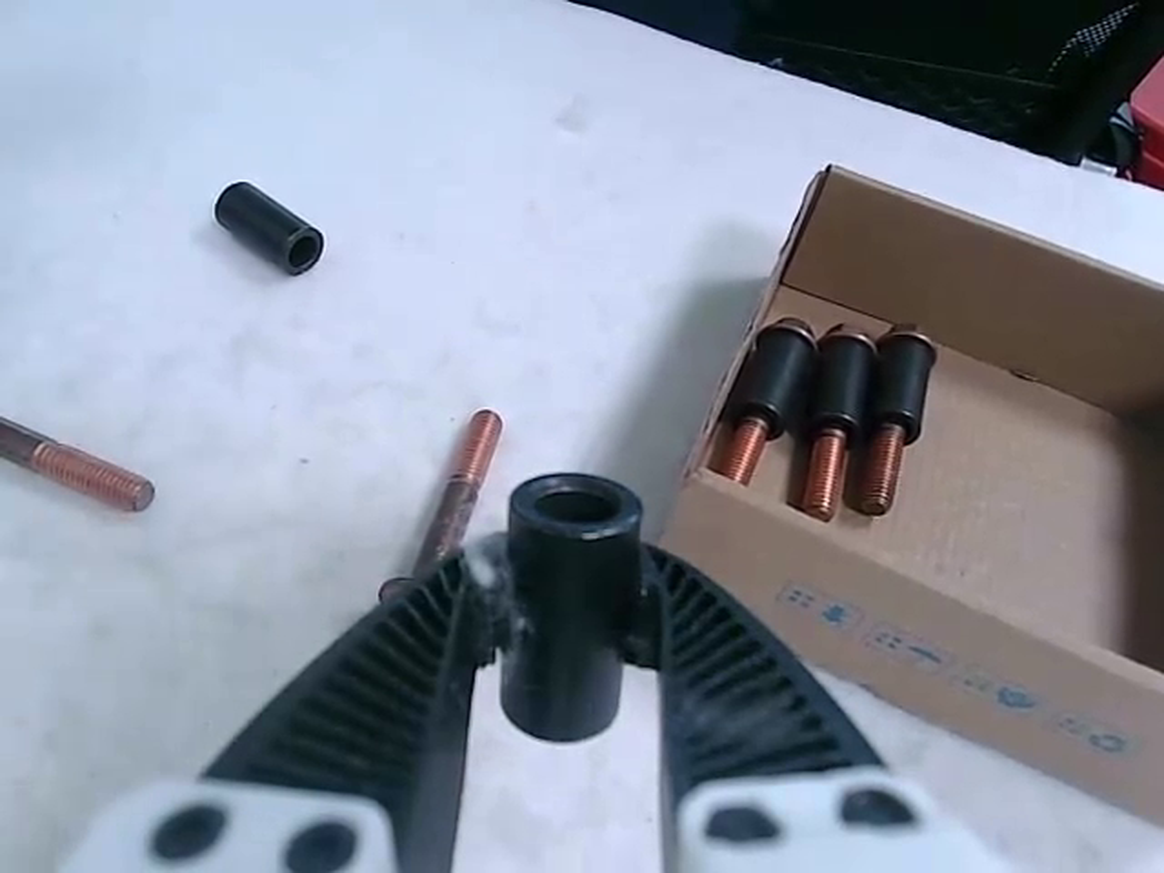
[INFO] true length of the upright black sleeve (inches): 1.6
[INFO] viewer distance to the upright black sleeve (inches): 4.7
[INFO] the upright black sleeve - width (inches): 0.8
